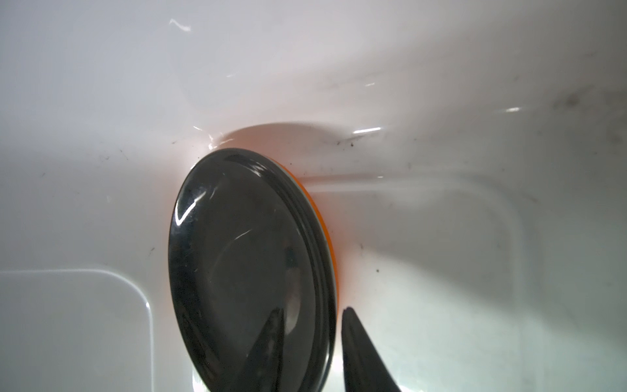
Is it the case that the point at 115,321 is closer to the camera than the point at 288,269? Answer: No
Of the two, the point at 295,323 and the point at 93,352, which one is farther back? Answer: point at 93,352
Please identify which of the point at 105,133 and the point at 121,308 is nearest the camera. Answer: point at 105,133
